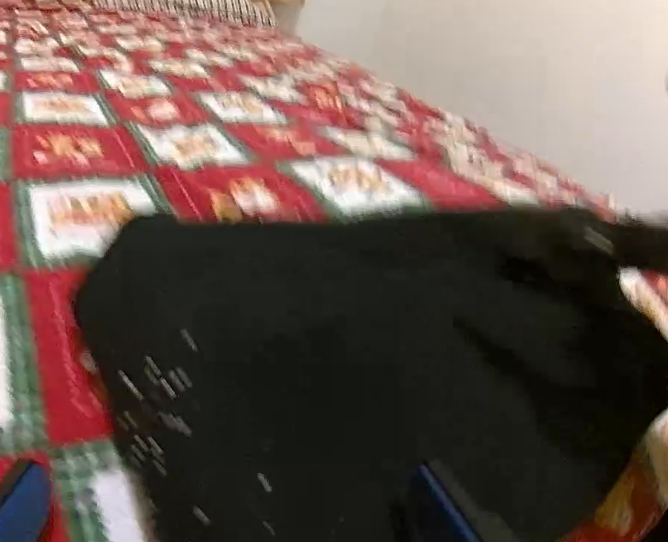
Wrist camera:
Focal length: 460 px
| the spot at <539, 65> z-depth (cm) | 144.7 |
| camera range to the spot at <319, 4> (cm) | 189.3 |
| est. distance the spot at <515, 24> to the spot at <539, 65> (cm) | 19.6 |
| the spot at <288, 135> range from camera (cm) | 40.9 |
